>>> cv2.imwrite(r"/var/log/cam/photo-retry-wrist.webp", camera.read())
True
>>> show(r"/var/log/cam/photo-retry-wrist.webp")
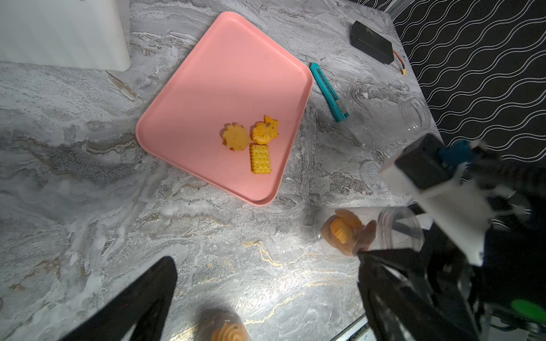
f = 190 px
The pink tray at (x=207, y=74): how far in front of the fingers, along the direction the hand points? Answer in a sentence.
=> The gripper's remaining advance to be level with the pink tray at (x=207, y=74) is 29 centimeters.
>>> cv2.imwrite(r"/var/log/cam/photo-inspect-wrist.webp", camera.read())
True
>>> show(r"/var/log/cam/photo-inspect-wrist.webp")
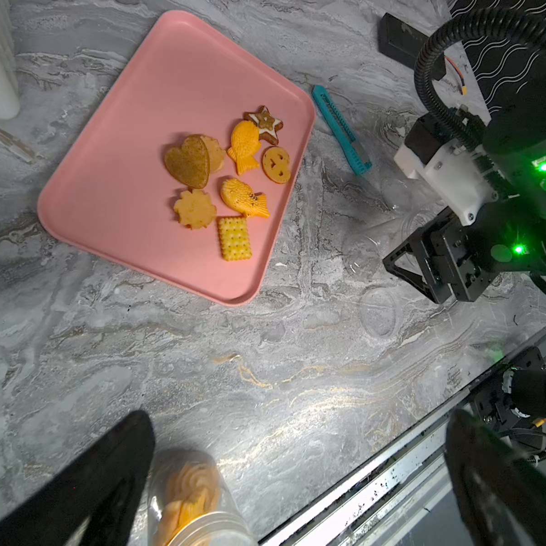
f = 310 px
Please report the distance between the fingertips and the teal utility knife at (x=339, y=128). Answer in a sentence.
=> The teal utility knife at (x=339, y=128) lies roughly 43 centimeters from the fingertips.
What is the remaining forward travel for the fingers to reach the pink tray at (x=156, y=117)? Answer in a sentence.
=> In the pointing direction, the distance still to close between the jaws and the pink tray at (x=156, y=117) is 32 centimeters.
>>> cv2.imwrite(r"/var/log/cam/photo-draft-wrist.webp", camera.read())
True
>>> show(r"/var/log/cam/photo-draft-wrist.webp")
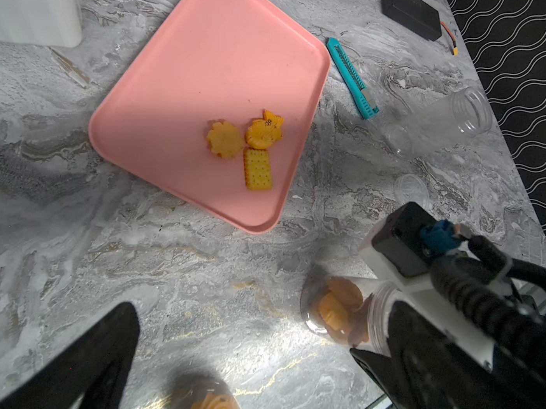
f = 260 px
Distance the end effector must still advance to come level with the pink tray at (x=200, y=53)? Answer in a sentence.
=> The approach-axis offset between the TCP and the pink tray at (x=200, y=53) is 30 centimeters.
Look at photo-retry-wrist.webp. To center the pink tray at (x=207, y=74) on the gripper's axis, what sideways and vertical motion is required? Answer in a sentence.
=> Lining the jaws up with the pink tray at (x=207, y=74) requires a translation of 10 centimeters to the left and 7 centimeters up.
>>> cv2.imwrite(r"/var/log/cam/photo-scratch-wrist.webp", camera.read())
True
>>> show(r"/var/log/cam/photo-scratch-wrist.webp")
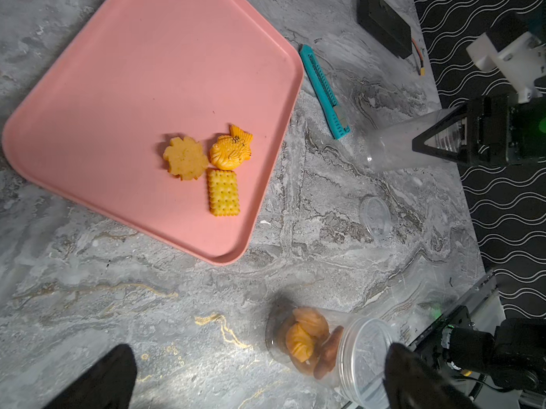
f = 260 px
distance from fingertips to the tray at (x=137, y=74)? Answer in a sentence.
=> The tray at (x=137, y=74) sits 27 centimeters from the gripper's fingertips.
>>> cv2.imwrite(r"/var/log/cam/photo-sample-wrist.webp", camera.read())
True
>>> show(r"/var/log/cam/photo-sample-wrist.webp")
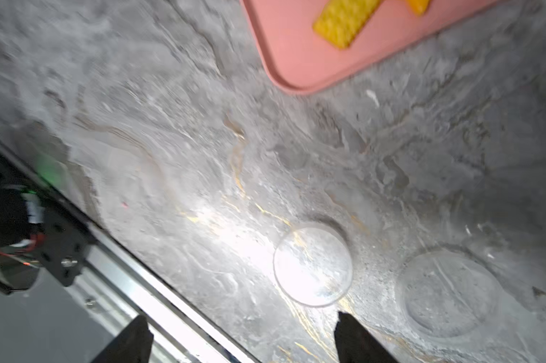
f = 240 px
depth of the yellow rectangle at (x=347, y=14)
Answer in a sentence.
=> By my estimate, the yellow rectangle at (x=347, y=14) is 18 centimeters from the camera.
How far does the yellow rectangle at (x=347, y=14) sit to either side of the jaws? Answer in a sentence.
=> Lining my fingers up with the yellow rectangle at (x=347, y=14) takes a sideways move of 8 centimeters to the right.
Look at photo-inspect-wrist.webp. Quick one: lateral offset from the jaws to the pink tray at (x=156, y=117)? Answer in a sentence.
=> In the left-right direction, the pink tray at (x=156, y=117) is displaced from the claw by 17 centimeters to the left.
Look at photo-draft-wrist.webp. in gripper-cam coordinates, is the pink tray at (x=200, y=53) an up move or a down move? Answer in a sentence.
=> The gripper, to aim squarely at the pink tray at (x=200, y=53), must move in the image up.
